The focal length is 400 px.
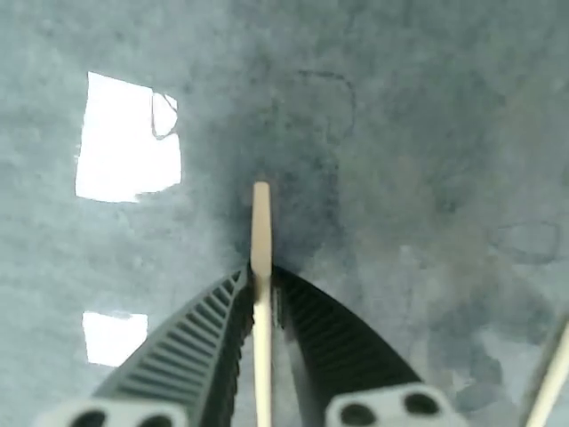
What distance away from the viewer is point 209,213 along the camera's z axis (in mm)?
99

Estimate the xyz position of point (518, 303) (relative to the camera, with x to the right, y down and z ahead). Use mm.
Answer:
(68, 26, 116)

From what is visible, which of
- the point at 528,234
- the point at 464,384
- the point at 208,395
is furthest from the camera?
the point at 464,384

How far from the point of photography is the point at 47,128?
0.283 feet

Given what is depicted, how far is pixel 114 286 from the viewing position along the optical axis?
0.112 m

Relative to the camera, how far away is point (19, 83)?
0.266ft

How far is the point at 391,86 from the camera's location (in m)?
0.082

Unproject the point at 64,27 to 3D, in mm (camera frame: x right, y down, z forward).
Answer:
(-41, -35, 75)

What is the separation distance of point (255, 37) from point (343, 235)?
51 mm

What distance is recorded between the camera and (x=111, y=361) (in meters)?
0.131

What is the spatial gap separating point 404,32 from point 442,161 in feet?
0.098

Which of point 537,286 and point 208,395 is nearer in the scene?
point 208,395

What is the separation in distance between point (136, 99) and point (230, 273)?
50 mm

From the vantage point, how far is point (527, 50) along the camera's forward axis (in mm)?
78

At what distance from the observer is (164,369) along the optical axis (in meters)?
0.085

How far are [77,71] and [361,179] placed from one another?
0.064 m

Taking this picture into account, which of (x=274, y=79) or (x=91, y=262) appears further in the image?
(x=91, y=262)

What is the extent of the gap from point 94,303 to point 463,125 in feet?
0.351

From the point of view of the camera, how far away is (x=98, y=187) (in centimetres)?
9.4

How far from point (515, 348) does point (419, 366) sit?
3.0 cm

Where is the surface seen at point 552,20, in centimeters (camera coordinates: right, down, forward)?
(5.1, -3.6, 7.5)

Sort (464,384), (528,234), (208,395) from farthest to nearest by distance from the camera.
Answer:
(464,384) → (528,234) → (208,395)
